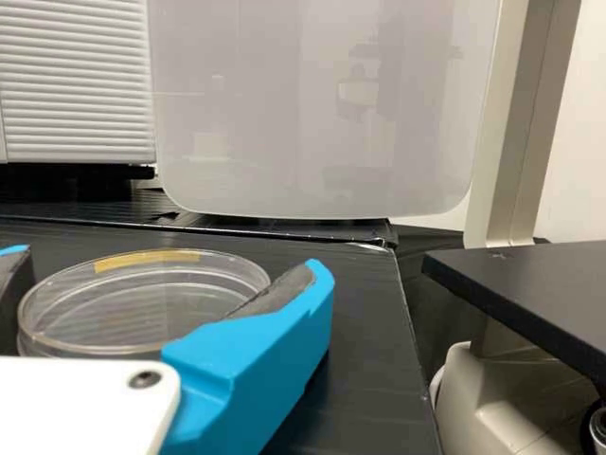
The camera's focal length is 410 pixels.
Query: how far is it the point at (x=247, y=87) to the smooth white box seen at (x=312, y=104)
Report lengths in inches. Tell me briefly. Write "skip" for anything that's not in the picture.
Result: It's about 1.8 inches.
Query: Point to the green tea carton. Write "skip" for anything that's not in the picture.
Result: skip
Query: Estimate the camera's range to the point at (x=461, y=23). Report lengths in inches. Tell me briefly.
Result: Looks like 10.7 inches.
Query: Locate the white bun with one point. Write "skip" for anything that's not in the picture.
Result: skip
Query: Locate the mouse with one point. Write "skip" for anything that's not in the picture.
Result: skip
